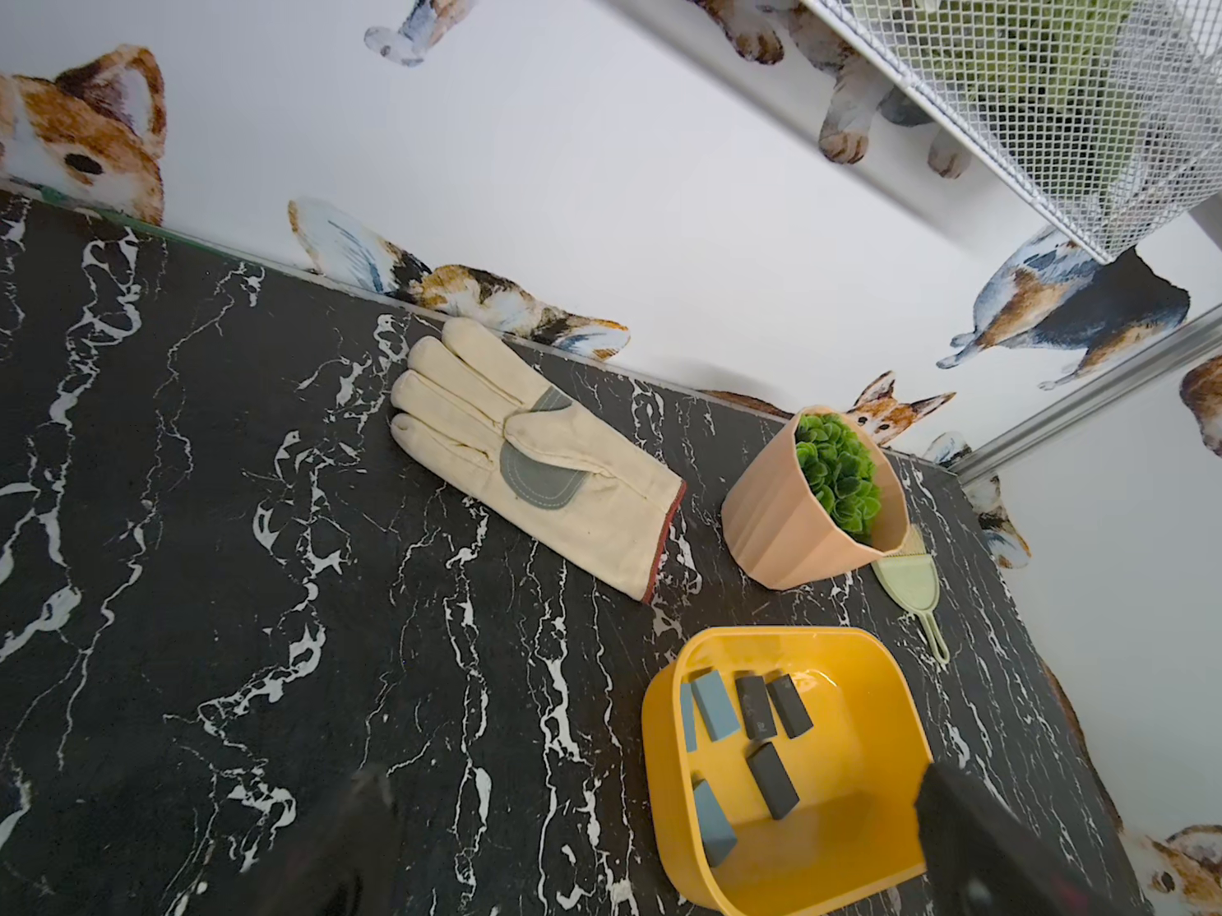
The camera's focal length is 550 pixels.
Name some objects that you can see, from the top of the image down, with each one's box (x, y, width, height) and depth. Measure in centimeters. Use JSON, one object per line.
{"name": "white work glove", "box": [391, 318, 293, 285], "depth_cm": 42.7}
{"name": "pink plant pot", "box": [721, 406, 188, 184], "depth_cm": 45.5}
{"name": "green plant", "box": [796, 414, 84, 130], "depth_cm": 45.8}
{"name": "green dustpan", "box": [873, 524, 78, 144], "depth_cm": 65.9}
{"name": "blue-gray block", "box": [691, 669, 50, 73], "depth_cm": 42.1}
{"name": "black block", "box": [766, 674, 47, 64], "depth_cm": 45.7}
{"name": "black block", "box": [736, 674, 41, 66], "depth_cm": 44.0}
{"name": "blue-gray block", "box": [747, 742, 52, 78], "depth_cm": 41.7}
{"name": "blue-gray block", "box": [693, 780, 45, 88], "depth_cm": 37.3}

